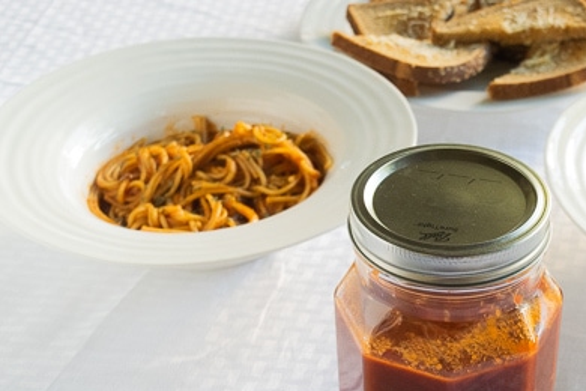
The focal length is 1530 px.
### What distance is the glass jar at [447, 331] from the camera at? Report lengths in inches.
approximately 26.4 in

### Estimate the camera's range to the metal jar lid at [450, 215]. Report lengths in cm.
approximately 65.3 cm

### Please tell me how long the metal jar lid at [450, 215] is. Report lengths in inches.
approximately 3.3 in

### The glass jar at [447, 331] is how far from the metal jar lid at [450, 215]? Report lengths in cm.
approximately 5.3 cm

